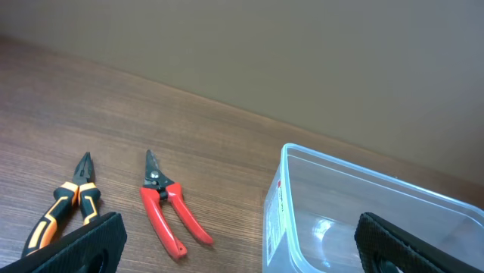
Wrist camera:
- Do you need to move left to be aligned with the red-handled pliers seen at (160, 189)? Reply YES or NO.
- YES
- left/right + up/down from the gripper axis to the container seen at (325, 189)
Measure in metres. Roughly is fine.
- 0.12 m to the right, then 0.15 m down
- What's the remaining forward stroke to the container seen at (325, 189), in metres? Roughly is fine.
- 0.21 m
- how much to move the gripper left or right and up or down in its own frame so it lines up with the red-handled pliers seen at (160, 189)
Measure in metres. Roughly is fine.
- 0.10 m to the left, then 0.12 m down
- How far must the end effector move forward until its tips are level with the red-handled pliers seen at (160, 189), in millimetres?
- 177 mm
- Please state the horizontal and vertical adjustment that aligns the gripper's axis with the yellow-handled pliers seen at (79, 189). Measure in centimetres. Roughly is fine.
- 17 cm to the left, then 9 cm down
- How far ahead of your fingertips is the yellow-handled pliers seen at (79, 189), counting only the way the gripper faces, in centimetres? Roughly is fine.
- 14 cm
